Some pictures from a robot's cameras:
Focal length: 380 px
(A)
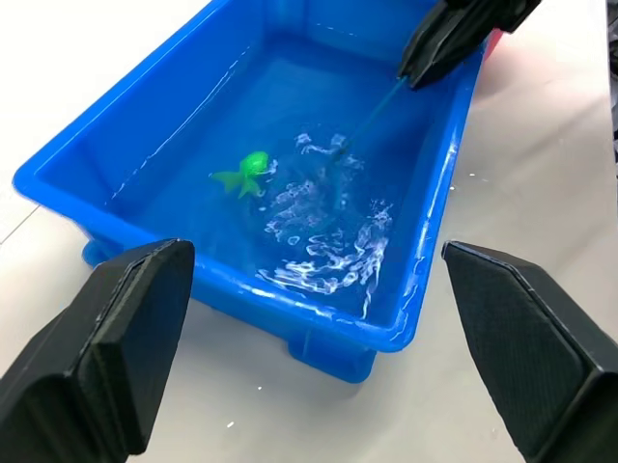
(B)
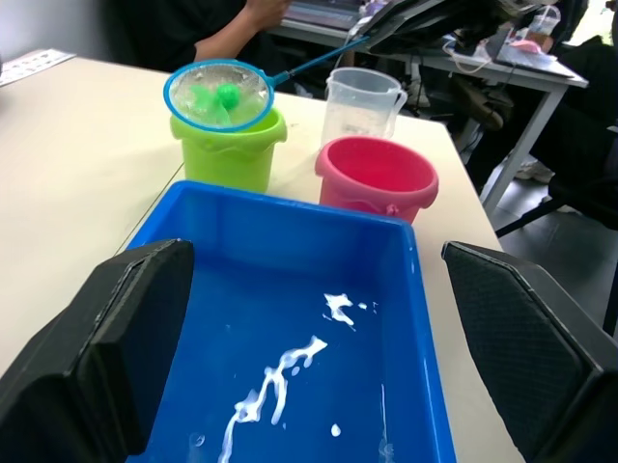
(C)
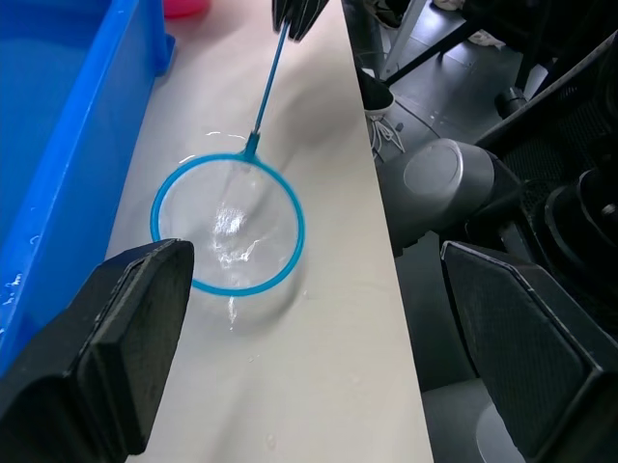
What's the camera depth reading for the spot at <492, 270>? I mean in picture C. 7.7 centimetres
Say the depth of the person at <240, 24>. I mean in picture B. 84.7 centimetres
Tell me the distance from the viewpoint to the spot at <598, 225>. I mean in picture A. 28.1 centimetres
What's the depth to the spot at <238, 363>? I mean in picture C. 18.0 centimetres
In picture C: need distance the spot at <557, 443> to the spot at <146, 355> 7.0 centimetres
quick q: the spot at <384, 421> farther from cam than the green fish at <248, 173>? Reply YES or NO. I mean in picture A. NO
